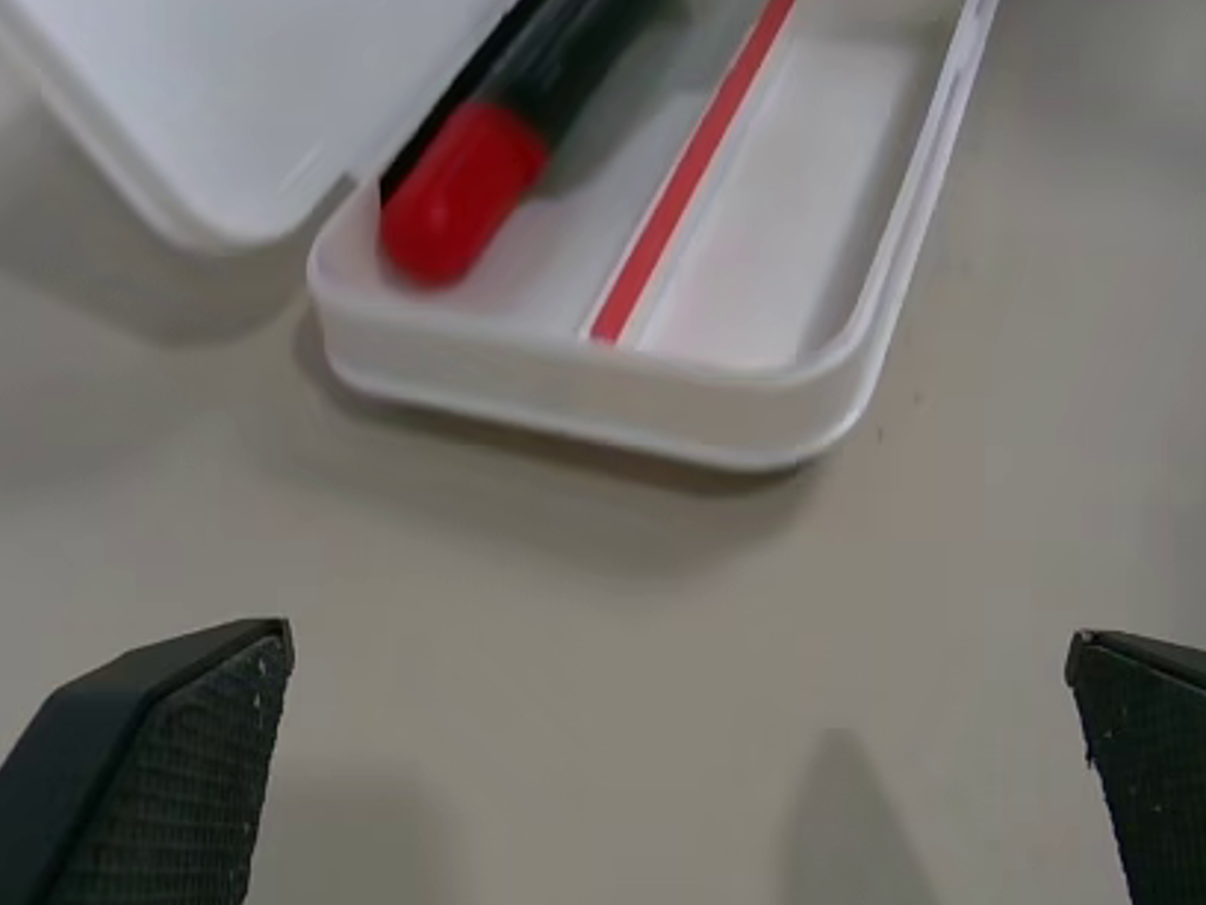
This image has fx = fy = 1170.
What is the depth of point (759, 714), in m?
0.143
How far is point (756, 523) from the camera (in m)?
0.161
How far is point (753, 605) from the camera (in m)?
0.153
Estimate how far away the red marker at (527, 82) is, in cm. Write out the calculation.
Actual size: about 1.5 cm
Edge pixels: (497, 60), (573, 117)
Apparent size = sqrt((573 - 497)^2 + (117 - 60)^2) = 95 px
Distance from the camera = focal length * actual size / apparent size = 1170 * 1.5 / 95 = 18.5 cm
